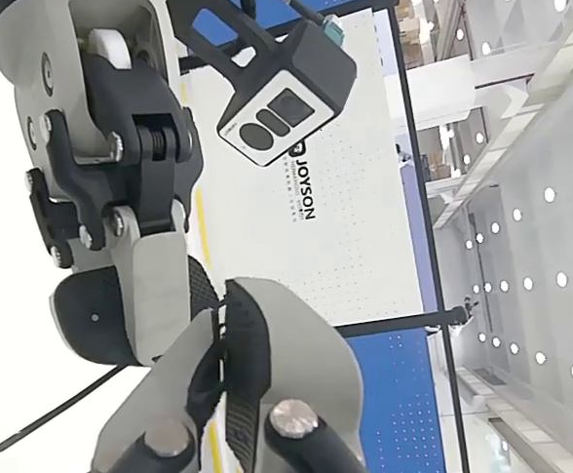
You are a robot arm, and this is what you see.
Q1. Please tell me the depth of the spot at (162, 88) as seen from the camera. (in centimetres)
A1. It's roughly 15 cm from the lens.

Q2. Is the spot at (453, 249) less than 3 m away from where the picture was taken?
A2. No.

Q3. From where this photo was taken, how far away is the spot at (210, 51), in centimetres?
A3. The depth is 23 cm.

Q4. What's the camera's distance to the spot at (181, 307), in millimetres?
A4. 159 mm, roughly.

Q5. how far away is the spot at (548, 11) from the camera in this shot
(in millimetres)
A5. About 4335 mm from the camera.

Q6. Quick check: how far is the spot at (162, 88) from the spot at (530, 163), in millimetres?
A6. roughly 6037 mm

